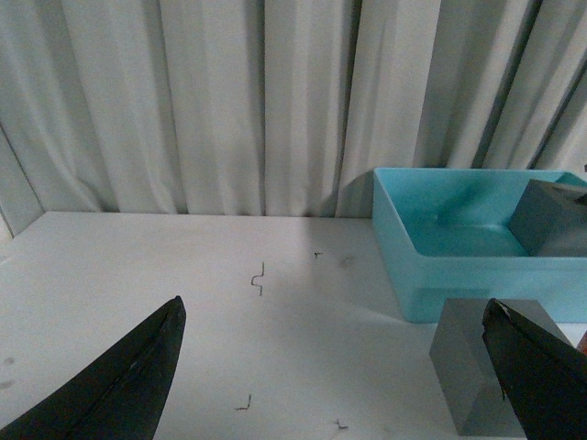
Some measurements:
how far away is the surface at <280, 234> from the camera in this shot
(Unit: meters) 0.597 m.
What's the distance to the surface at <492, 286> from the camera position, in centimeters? 39.3 cm.
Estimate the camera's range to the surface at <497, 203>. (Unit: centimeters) 59.5 cm.
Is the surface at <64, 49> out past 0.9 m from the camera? No.
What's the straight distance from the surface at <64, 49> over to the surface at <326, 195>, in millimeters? 428 mm.
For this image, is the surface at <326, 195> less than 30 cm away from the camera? No.
